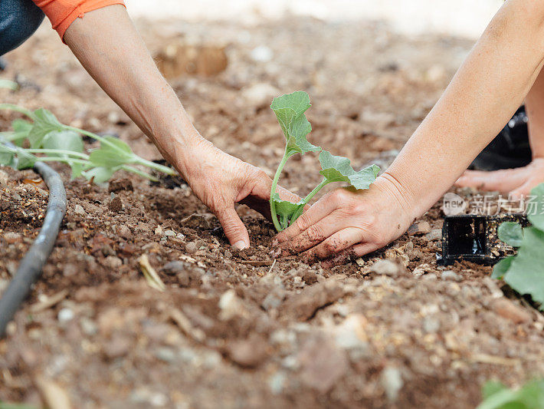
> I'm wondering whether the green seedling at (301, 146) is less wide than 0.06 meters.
no
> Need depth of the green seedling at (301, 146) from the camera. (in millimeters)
915 millimeters or so.
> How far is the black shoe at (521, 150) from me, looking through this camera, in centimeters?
Estimated at 130.9 centimeters.
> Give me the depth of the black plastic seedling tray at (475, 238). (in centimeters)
Its depth is about 91.7 centimeters.
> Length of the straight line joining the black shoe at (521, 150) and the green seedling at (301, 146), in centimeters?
Close to 55.1 centimeters.
